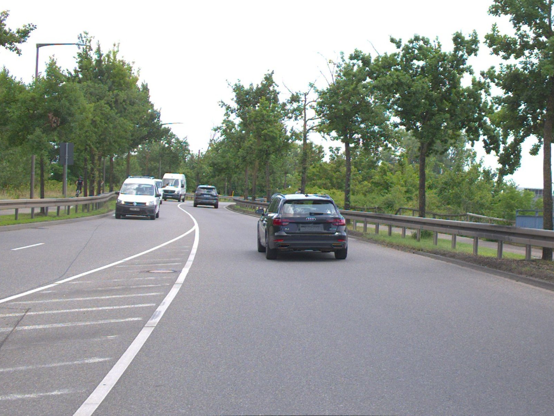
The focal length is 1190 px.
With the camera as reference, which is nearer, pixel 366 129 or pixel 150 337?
pixel 150 337

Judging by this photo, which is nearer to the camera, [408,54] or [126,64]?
[408,54]

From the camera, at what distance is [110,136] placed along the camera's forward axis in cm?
7155

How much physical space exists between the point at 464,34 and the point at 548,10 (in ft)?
36.7

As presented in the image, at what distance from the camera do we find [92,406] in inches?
340

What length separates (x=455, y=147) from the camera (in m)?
37.7

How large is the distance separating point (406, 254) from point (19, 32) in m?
13.1

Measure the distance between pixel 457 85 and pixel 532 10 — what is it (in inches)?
531

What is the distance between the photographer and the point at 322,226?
2456cm

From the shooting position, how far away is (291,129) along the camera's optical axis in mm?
71867

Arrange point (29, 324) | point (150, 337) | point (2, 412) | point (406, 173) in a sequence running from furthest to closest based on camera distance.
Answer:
1. point (406, 173)
2. point (29, 324)
3. point (150, 337)
4. point (2, 412)

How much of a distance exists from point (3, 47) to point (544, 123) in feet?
55.9

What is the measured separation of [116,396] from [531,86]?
16.0 m

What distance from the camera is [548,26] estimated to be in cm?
2271

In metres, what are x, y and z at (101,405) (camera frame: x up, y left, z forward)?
(-1.42, 1.27, 8.62)

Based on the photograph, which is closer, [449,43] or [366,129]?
[449,43]

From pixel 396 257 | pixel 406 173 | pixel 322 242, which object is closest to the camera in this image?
pixel 322 242

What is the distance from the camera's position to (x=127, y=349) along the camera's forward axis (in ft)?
38.1

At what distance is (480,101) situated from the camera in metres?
35.3

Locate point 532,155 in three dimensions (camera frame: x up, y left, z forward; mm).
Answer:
(1084, -5349, 24804)

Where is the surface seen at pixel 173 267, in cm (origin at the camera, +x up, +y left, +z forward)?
(-117, 205, 2359)

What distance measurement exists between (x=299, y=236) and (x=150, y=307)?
9.37 m

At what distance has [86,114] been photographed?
47.4 meters
